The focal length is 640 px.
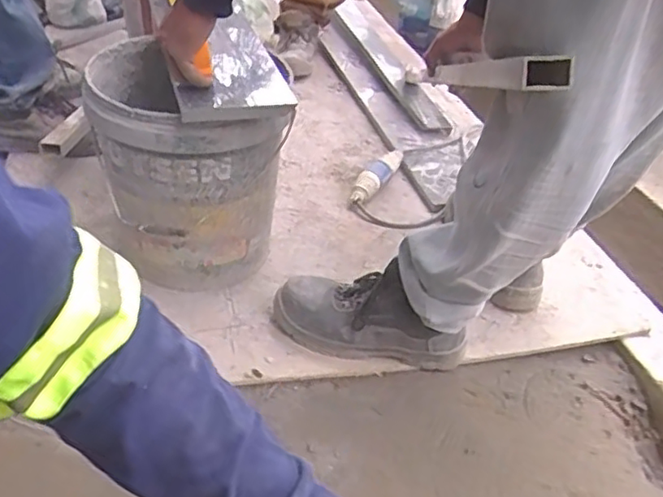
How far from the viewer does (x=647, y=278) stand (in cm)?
153.3

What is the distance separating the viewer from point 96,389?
1.218 ft

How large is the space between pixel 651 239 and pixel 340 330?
37.39 inches

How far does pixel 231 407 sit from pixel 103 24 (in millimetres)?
1777

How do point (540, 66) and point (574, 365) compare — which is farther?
point (574, 365)

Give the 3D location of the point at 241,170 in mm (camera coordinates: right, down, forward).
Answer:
(-131, -113, 941)

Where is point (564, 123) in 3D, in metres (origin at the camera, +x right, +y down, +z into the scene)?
(0.224, -0.120, 0.620)

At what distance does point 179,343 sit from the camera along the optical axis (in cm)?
40.6

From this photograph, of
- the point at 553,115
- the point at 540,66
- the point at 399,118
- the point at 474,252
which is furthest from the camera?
the point at 399,118

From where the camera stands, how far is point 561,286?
111.2 centimetres

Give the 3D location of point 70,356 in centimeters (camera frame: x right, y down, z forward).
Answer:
(-14.8, 6.1, 36.6)

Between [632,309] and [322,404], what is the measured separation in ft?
1.817

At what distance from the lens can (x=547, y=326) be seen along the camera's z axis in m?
1.051

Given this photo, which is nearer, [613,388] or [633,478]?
[633,478]

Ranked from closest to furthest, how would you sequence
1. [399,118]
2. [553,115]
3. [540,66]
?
[540,66] → [553,115] → [399,118]

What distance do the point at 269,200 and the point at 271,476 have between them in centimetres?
67.3

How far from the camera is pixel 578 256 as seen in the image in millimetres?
1187

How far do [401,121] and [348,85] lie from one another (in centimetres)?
25.6

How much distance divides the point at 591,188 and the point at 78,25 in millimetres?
1691

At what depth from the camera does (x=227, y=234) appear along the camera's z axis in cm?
99.5

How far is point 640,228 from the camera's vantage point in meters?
1.552

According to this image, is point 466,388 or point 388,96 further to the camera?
point 388,96

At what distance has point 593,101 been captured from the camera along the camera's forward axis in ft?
1.911
